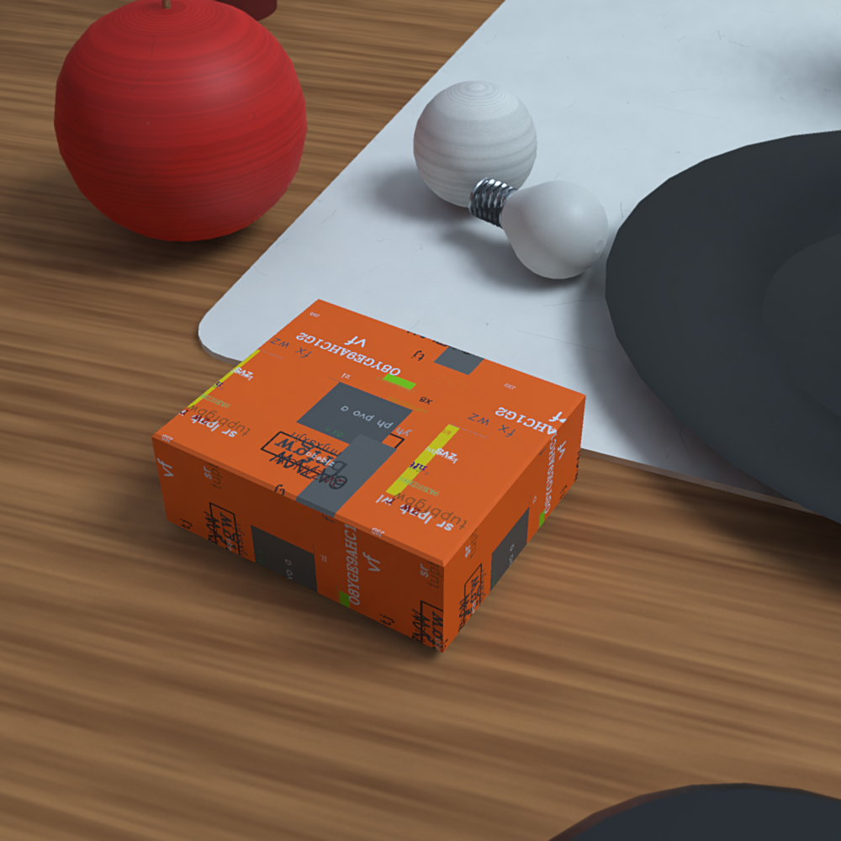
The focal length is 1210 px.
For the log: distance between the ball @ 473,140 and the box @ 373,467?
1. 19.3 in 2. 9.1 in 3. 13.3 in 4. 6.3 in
4
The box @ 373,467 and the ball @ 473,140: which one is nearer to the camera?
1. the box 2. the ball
1
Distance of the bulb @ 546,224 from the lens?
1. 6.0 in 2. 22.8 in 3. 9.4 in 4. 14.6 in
4
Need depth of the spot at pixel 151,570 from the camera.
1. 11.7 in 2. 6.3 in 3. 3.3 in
1
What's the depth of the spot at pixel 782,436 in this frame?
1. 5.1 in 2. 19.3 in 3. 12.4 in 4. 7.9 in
3
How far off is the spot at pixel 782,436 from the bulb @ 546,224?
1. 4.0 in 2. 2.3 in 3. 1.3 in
1
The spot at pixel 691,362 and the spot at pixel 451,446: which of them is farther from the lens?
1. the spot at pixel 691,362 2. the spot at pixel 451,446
1
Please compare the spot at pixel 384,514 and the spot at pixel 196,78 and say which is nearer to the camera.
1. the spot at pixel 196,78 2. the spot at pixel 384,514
2
